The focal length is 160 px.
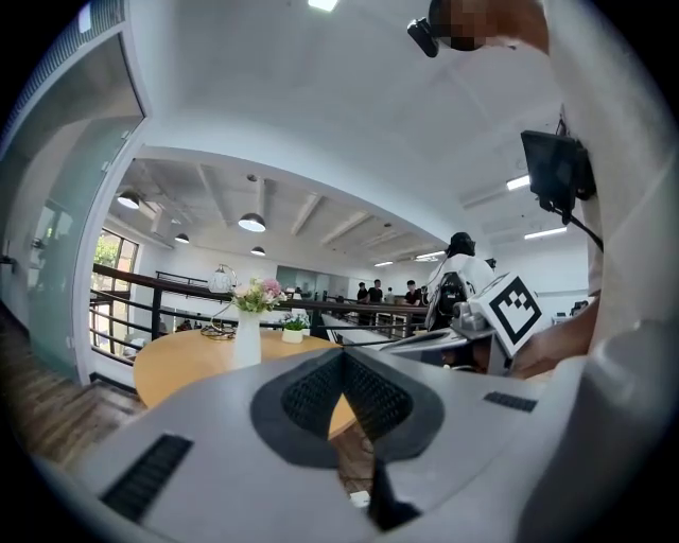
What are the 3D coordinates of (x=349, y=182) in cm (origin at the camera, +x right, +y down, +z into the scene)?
(10.4, -94.4, 155.9)

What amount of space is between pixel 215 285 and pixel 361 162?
1.94 metres

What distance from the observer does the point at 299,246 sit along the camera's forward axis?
19.560ft

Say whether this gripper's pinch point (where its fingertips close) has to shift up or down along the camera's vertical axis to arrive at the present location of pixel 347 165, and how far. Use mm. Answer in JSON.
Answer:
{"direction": "up", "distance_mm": 1240}

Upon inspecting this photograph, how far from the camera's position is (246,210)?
4.38 metres

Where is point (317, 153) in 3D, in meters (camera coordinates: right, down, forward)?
(-0.229, -1.242, 1.435)

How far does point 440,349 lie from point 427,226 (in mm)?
2414

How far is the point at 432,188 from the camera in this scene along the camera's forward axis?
247.2 centimetres

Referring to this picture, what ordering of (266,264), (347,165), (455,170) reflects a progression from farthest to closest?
(266,264)
(455,170)
(347,165)

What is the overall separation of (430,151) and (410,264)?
425.5cm

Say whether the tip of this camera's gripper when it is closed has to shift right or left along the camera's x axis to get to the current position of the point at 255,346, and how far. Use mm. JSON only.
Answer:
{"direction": "left", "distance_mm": 253}

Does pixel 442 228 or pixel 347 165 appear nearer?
pixel 347 165

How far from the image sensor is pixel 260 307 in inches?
16.04

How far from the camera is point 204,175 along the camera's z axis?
8.157 feet

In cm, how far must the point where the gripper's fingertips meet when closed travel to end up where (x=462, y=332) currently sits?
14.7

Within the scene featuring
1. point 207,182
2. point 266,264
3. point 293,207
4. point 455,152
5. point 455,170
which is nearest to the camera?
point 455,152

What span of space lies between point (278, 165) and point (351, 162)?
856mm

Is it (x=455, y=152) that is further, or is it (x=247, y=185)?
(x=247, y=185)

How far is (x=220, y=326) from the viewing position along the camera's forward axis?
76.1 centimetres

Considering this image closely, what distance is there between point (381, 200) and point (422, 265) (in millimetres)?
4649

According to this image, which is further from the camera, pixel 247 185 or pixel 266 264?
pixel 266 264

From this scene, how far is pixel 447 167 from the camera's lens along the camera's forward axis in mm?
2280

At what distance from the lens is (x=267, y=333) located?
95.2 centimetres

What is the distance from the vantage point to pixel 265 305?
41.8 centimetres

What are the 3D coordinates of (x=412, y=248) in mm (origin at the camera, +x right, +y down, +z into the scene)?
(2596, -840, 5409)

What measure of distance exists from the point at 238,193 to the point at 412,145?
13.533 ft

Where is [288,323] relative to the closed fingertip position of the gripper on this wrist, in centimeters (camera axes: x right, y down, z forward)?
(-30.0, 24.1, 74.7)
